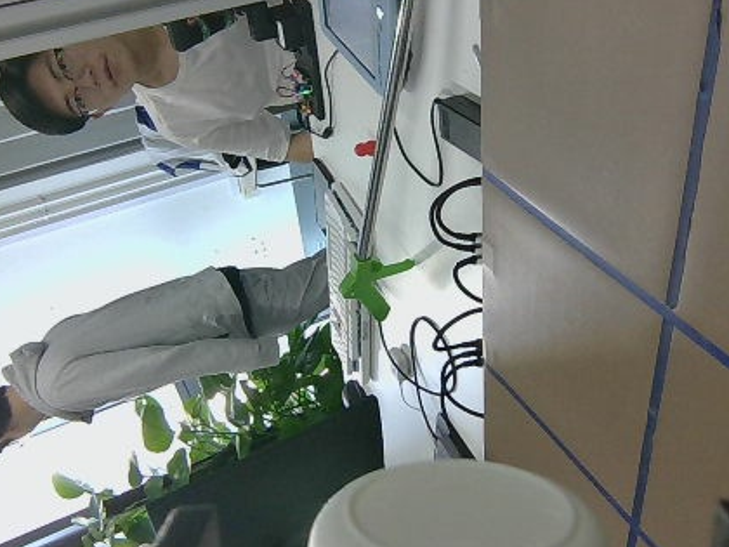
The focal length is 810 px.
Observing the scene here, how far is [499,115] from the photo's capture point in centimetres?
66.8

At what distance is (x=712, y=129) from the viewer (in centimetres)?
45.7

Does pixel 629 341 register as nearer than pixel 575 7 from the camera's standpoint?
No

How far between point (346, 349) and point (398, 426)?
6.93 inches

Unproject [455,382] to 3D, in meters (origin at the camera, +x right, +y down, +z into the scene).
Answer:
(0.123, 0.147, 1.095)

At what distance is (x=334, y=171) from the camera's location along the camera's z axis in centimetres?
135.8

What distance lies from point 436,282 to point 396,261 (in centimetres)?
13.1

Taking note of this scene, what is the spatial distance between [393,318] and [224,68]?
624 mm

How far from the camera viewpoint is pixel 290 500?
1.09 metres

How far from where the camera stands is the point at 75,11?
0.48m

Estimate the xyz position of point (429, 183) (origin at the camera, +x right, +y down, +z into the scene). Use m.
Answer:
(0.082, -0.113, 1.005)

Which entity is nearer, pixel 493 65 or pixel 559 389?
pixel 493 65

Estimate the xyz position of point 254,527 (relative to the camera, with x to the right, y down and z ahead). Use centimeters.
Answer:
(-14.4, 33.2, 108.6)

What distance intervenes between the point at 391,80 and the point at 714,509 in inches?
21.22

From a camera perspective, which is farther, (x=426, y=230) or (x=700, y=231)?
(x=426, y=230)

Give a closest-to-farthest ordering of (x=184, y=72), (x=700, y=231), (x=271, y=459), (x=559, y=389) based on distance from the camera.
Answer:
(x=700, y=231)
(x=559, y=389)
(x=271, y=459)
(x=184, y=72)

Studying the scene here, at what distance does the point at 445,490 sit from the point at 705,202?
1.270 ft

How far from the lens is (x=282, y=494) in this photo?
3.540 feet

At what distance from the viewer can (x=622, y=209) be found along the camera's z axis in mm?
560

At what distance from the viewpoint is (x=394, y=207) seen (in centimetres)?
114.7

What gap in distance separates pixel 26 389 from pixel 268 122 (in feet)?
2.70

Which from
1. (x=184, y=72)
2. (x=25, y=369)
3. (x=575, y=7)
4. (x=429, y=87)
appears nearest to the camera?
(x=575, y=7)

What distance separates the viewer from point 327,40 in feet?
3.87
